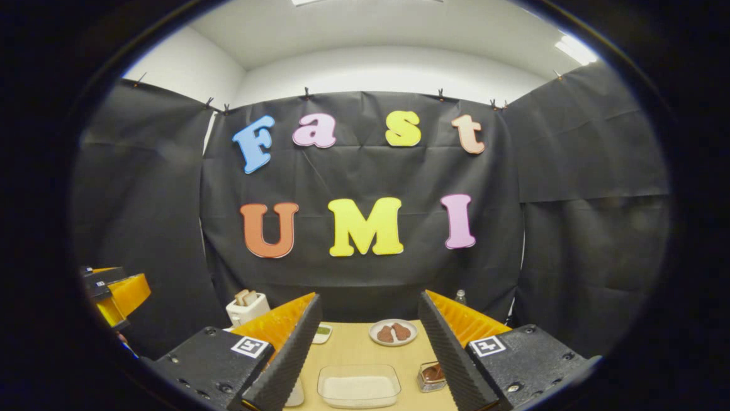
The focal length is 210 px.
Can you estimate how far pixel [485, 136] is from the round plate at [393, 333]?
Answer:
~1335 mm
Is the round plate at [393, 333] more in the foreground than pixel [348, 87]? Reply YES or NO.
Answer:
YES
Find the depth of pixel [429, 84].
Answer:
~1150 mm
